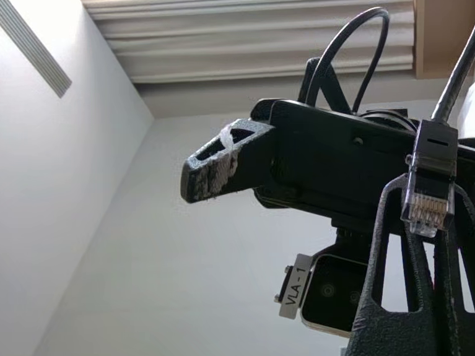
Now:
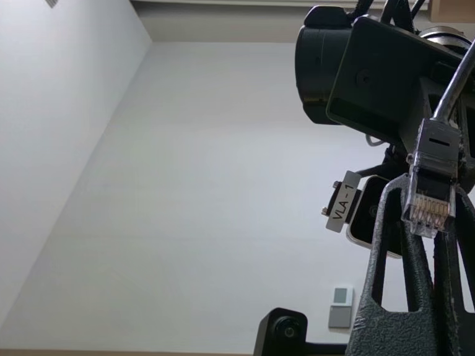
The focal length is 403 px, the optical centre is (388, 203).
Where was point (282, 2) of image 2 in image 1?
[275, 73]
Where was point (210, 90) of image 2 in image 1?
hidden
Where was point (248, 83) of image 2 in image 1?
hidden
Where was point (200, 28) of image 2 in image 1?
[199, 103]
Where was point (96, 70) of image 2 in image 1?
[101, 149]
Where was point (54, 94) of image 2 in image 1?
[61, 176]
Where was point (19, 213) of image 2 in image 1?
[23, 296]
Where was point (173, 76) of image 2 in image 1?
[174, 149]
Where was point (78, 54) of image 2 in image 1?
[84, 136]
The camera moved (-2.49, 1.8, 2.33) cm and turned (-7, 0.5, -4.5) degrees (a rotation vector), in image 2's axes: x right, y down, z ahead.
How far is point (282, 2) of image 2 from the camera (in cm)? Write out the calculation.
In image 1: (275, 73)
Lens distortion: small
With the camera's turn undone = (275, 73) rotated by (7, -0.5, 4.5) degrees = (278, 6)
Shift in x = 278 − 282 = -4 px, too small to triangulate
Depth by eye ≈ 232.9 cm
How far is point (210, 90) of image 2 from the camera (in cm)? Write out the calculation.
In image 1: hidden, so can't triangulate
Depth by eye ≈ 226.9 cm
